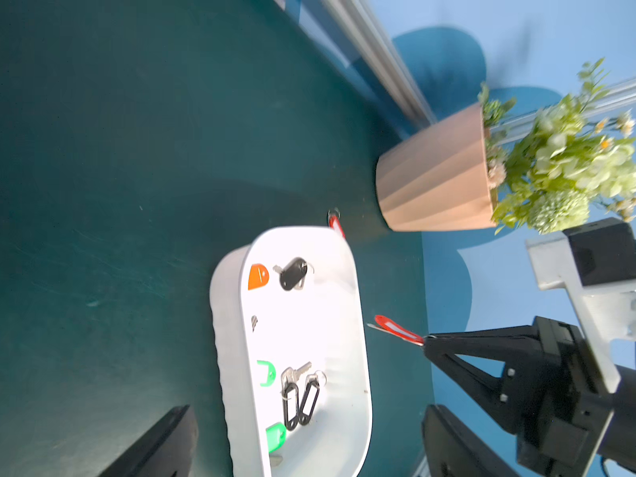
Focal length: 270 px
what's the gap in depth from the spot at pixel column 173, row 462 to the spot at pixel column 123, row 120
No need to be exact. Write numbers in words. -> Eleven centimetres.
How far back from the lens is the spot at pixel column 30, row 438? No need to be exact. Write numbers in words. -> Thirteen centimetres.
Give me the depth of the spot at pixel column 42, row 379. No need to be exact. Write numbers in words. -> Fourteen centimetres.
Which lies at the greater depth: the spot at pixel column 143, row 430 or the spot at pixel column 245, row 188? -> The spot at pixel column 245, row 188.
How far into the scene is the spot at pixel column 294, row 271, counting from the camera? No need to be exact. Write numbers in words. -> Thirty centimetres.
